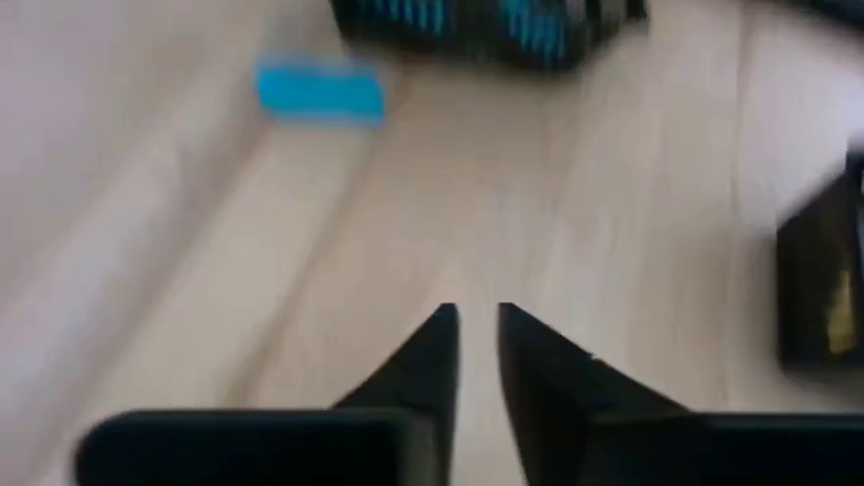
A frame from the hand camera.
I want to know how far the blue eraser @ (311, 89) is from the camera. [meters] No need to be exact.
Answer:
approx. 0.21 meters
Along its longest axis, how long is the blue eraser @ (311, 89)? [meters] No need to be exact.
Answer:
approx. 0.06 meters
